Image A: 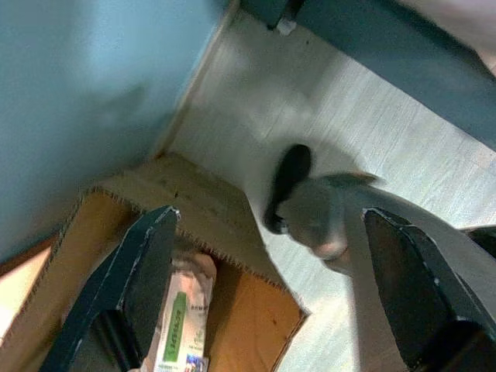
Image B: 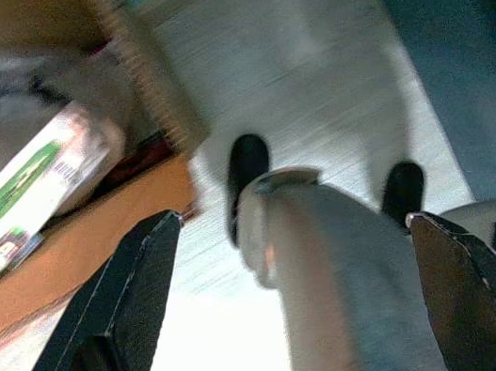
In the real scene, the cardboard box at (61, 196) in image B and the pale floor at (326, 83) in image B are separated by 45 centimetres, point to point.
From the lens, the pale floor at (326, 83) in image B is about 62 centimetres away.
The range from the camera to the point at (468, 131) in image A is 64 centimetres.
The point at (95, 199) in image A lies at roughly 29 centimetres from the camera.
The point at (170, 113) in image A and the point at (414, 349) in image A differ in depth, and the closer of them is the point at (414, 349) in image A.
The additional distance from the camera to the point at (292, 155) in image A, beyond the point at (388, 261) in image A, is 56 centimetres.
